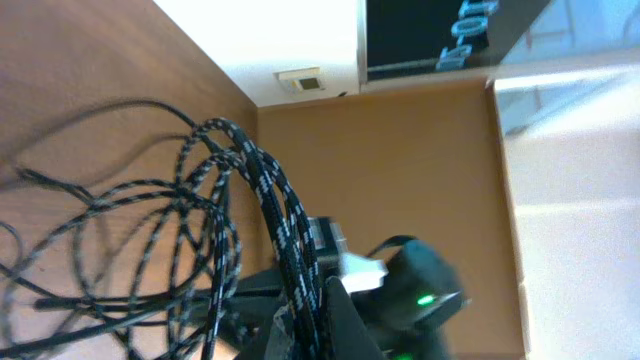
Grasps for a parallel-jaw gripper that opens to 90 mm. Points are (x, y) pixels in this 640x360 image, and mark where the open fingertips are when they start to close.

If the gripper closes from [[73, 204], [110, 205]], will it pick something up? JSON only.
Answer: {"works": false, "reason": "finger_hits_object"}

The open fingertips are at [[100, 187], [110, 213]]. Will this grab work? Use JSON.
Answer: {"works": true}

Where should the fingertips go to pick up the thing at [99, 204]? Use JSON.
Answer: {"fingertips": [[104, 181], [111, 214]]}

